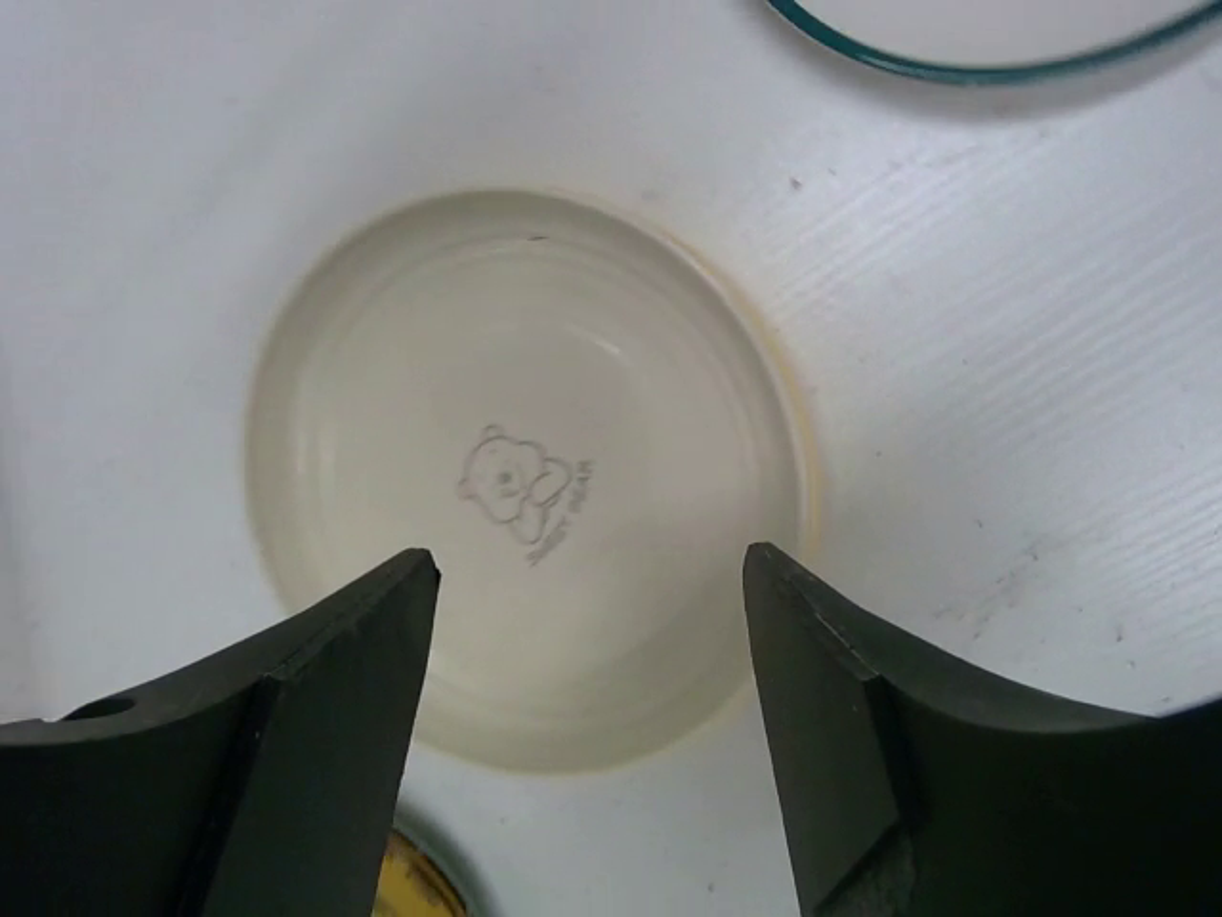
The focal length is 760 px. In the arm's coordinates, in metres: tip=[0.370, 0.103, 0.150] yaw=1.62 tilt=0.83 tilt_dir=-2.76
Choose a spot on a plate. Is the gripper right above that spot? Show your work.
Plate: at (510, 383)
Going straight down, the gripper lands at: (708, 491)
Error right in the image ≈ -0.068 m
Error up in the image ≈ 0.035 m
Image right, in the arm's axes = (cos(yaw), sin(yaw)) = (cos(1.62), sin(1.62)) = (-0.049, 0.999)
Image up, in the arm's axes = (-sin(yaw), cos(yaw)) = (-0.999, -0.049)
Move = error right * image right + error up * image up = -0.068 * (-0.049, 0.999) + 0.035 * (-0.999, -0.049) = (-0.032, -0.070) m
New position = tip + move = (0.370, 0.103) + (-0.032, -0.070) = (0.338, 0.033) m
Length of the move = sqrt((-0.032)^2 + (-0.070)^2) = 0.077 m
Lined up (within 0.02 m)? 0.077 >= 0.02, so no
